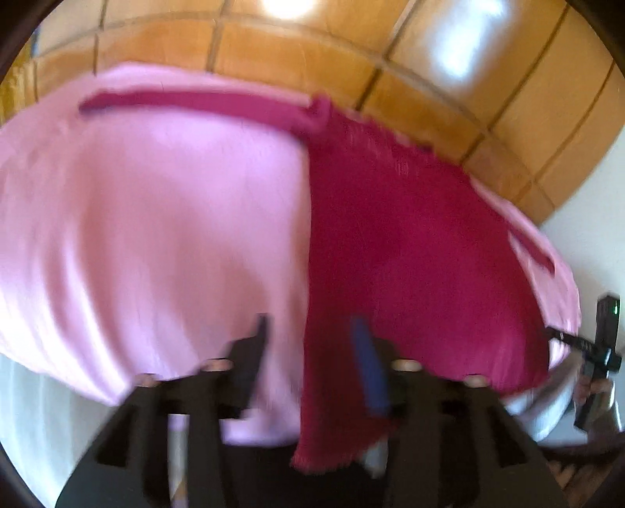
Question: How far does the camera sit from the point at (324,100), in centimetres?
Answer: 29.4

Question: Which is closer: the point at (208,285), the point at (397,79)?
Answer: point at (208,285)

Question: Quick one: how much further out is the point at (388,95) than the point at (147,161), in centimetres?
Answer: 28.7

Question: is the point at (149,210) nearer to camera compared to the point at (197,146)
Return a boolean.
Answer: True

